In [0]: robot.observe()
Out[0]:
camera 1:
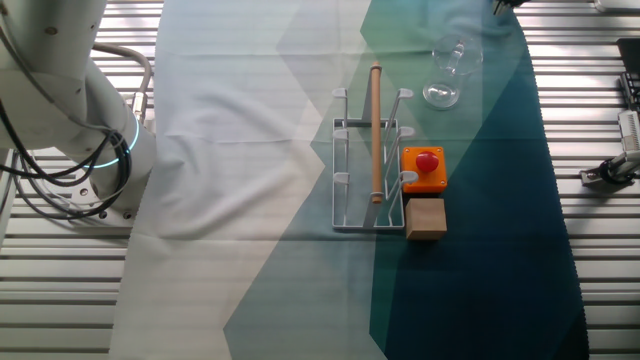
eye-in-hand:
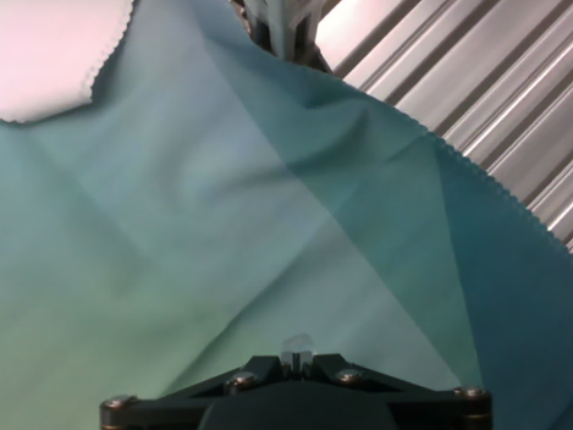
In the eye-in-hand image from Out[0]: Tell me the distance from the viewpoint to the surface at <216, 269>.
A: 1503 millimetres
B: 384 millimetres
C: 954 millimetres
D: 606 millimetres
B

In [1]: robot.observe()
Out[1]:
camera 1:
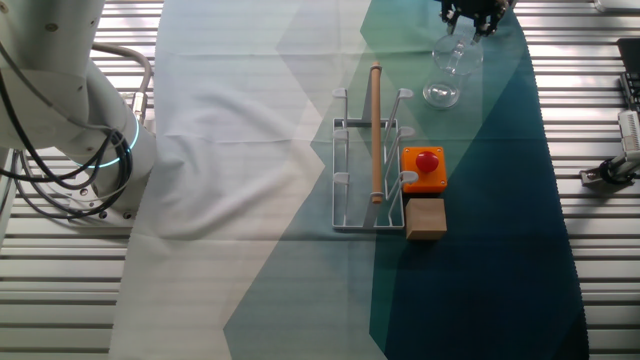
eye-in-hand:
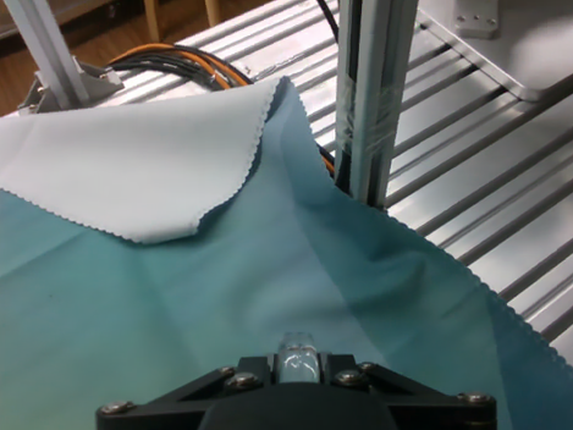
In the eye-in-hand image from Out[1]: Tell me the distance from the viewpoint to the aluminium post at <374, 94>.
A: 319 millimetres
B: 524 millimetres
A

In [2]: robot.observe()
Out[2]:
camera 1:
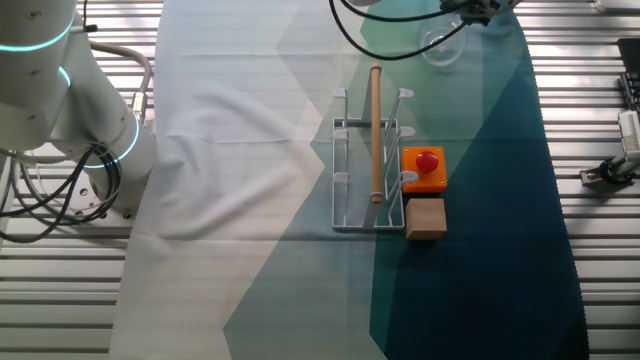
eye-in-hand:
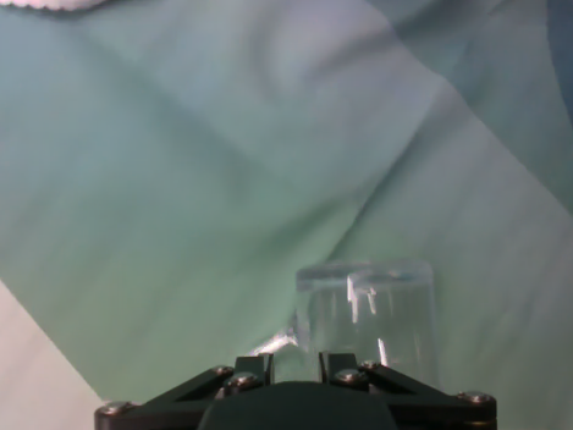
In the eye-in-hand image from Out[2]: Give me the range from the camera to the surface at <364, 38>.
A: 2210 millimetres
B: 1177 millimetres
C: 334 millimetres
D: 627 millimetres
C

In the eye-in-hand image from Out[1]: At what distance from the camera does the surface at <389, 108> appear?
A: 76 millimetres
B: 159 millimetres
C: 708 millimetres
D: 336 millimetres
D

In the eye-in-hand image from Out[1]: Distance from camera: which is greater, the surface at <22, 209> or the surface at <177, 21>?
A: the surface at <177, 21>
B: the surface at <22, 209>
A

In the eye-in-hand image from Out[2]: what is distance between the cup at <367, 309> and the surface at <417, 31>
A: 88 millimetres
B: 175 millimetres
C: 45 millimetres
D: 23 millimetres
B

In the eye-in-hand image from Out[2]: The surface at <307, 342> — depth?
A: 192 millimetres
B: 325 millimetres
B

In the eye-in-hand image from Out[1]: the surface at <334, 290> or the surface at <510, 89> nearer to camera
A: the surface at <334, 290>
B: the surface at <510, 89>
A

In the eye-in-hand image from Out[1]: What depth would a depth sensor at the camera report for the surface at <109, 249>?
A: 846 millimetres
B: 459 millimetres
B

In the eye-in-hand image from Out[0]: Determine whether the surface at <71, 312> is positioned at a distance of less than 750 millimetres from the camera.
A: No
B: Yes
B

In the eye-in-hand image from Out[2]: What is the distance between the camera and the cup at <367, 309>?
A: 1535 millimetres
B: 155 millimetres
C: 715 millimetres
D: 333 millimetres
D

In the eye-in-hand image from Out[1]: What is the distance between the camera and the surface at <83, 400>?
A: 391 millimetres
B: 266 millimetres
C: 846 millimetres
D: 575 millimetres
A

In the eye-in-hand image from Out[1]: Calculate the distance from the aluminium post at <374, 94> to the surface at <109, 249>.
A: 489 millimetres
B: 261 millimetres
B

